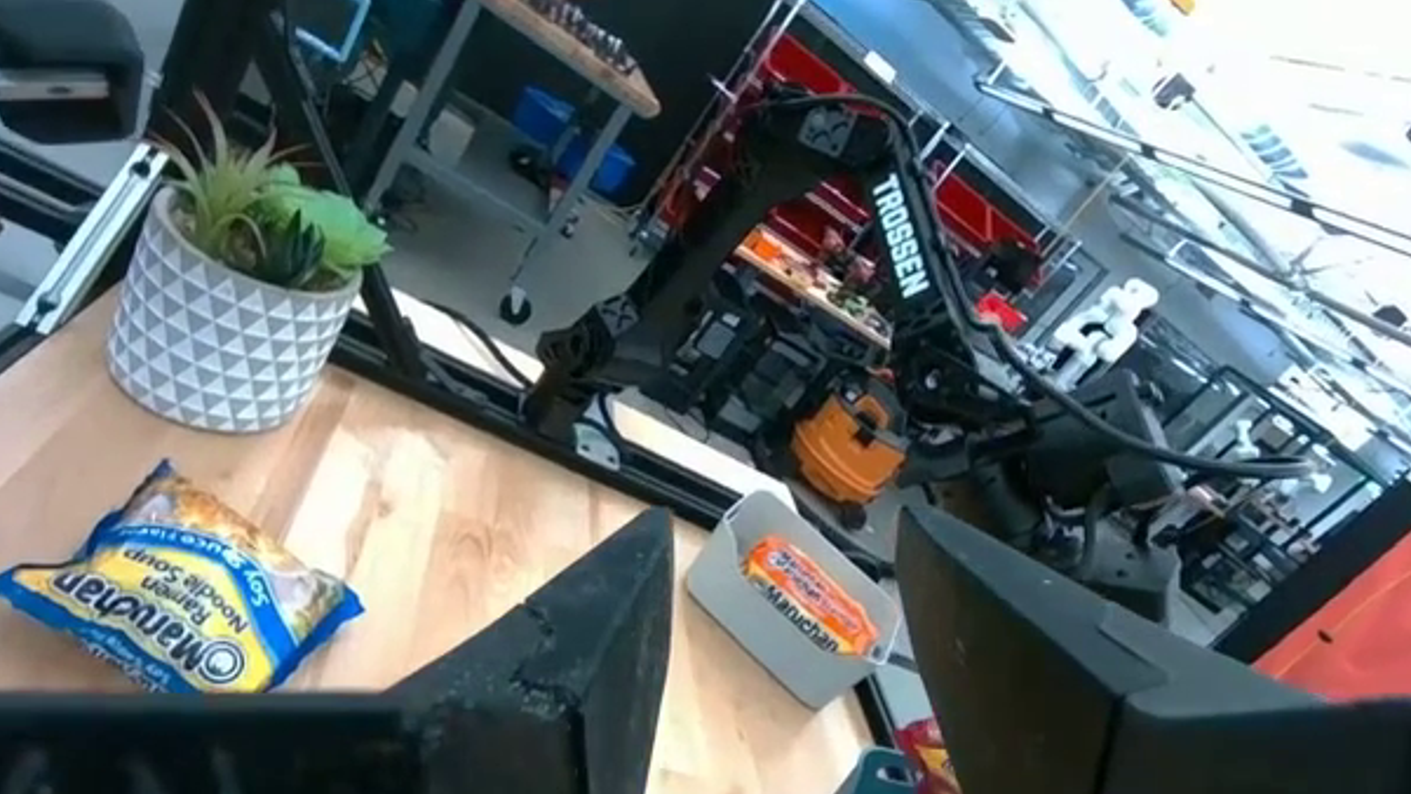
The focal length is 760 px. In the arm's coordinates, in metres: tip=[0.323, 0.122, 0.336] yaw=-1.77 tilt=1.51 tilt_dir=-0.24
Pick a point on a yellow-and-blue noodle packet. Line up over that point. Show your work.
Yellow-and-blue noodle packet: at (181, 597)
Spot straight below the gripper: below the image
Error right in the image: about -0.134 m
Error up in the image: about 0.204 m
Image right, in the arm's axes = (cos(yaw), sin(yaw)) = (cos(-1.77), sin(-1.77)) = (-0.198, -0.980)
Image up, in the arm's axes = (-sin(yaw), cos(yaw)) = (0.980, -0.198)
Move = error right * image right + error up * image up = -0.134 * (-0.198, -0.980) + 0.204 * (0.980, -0.198) = (0.226, 0.091) m
Target = tip + move = (0.323, 0.122) + (0.226, 0.091) = (0.549, 0.213) m
Length of the move = sqrt(0.226^2 + 0.091^2) = 0.244 m
Lined up before moving (within 0.02 m)? 0.244 >= 0.02, so no
